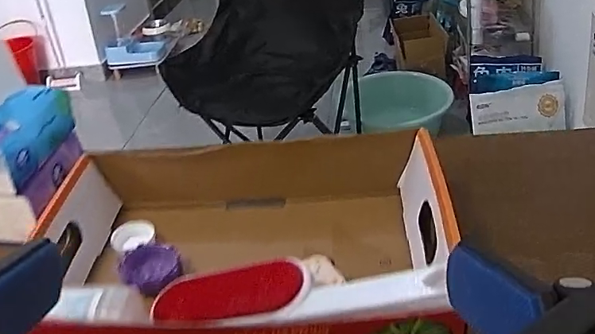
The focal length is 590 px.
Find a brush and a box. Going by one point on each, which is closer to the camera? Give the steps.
Brush: pixel (231, 291), depth: about 39.1 cm
Box: pixel (255, 176), depth: about 56.1 cm
Compare the depths: 39.1 < 56.1
Closer: brush
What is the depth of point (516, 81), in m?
1.73
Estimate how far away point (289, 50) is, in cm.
179.9
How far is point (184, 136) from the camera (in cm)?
235.5
